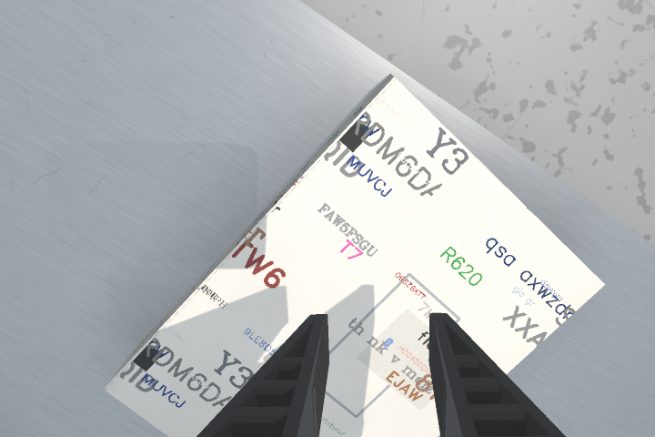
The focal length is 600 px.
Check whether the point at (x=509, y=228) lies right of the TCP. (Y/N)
Y.
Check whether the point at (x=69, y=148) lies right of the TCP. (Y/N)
N.
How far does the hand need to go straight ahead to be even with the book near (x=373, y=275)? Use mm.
74
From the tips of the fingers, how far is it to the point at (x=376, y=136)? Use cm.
8.9
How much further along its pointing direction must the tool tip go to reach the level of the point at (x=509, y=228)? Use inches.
3.0
